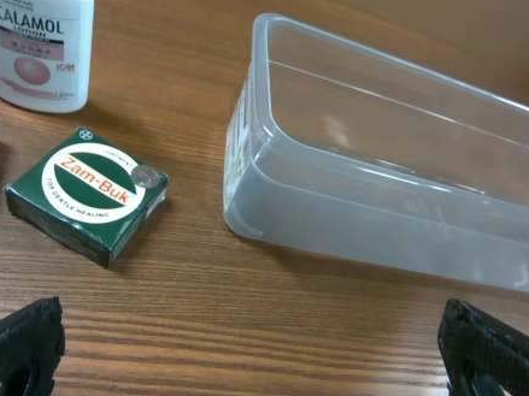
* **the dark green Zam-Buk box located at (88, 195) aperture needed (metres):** 0.065
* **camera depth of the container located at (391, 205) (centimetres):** 22.8
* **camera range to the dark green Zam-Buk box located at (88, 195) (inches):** 8.5
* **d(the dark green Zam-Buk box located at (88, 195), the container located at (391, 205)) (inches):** 6.8
